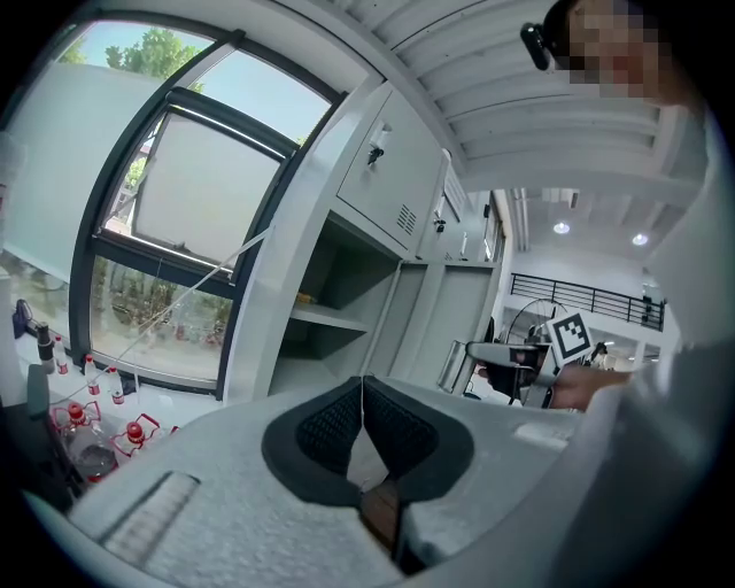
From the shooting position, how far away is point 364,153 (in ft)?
1.065

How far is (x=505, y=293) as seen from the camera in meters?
5.404

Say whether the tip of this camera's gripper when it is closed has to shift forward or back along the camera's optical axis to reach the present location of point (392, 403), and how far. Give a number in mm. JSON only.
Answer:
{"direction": "back", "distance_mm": 34}

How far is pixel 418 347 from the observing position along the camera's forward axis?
0.381 metres

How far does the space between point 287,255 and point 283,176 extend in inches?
32.41

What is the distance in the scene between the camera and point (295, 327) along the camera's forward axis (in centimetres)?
73.9

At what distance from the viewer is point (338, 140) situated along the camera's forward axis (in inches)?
13.96

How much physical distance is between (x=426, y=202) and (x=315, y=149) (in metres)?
0.534

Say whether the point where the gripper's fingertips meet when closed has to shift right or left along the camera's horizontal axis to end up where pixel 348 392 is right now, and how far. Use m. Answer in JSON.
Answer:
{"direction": "left", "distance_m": 0.018}

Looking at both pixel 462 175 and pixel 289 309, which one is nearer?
pixel 289 309

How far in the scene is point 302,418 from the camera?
59 mm

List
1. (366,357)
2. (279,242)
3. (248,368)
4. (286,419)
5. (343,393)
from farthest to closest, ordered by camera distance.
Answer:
(366,357) > (279,242) > (248,368) > (343,393) > (286,419)

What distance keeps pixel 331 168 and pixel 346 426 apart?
1.271ft

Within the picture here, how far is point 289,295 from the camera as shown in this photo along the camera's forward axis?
289 millimetres

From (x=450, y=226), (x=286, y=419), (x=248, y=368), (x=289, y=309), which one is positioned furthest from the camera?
(x=450, y=226)

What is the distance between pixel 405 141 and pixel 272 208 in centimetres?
72.6

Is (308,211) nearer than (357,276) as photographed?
Yes

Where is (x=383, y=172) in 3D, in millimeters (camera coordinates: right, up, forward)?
(41, 286, 367)

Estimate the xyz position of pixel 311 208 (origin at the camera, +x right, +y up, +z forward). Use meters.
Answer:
(-0.098, 0.152, 0.290)

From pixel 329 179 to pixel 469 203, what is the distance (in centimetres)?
73.3

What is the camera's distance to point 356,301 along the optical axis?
1.921 ft

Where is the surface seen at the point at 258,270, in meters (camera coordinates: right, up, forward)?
(-0.382, 0.076, 0.559)

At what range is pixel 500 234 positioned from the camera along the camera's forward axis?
4.714m

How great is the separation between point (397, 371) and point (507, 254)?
6.988 metres

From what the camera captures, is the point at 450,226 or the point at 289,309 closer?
the point at 289,309

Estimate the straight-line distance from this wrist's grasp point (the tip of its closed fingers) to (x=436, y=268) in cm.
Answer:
35.0

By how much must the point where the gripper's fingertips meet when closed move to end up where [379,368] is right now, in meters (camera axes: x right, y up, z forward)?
(0.028, -0.152, 0.332)
